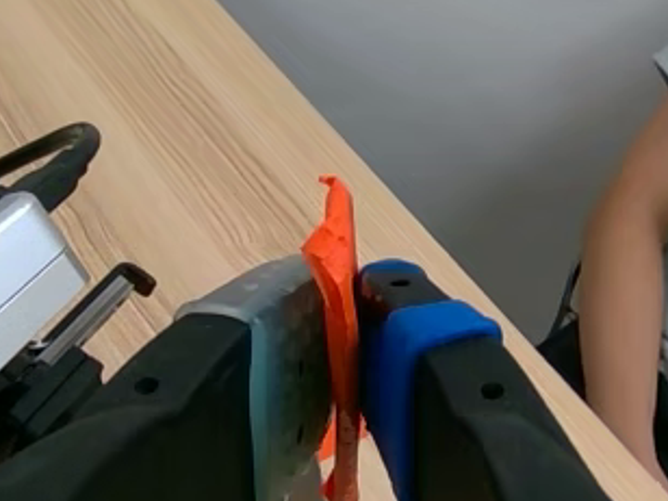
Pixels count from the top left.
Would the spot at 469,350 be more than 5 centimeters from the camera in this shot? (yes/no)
yes
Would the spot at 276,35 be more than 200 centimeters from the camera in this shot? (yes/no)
no
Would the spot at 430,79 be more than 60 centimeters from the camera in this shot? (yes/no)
yes
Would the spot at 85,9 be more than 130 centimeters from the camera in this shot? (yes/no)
no
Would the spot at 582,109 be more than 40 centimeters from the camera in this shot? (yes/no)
yes
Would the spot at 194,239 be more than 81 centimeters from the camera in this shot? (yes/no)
no
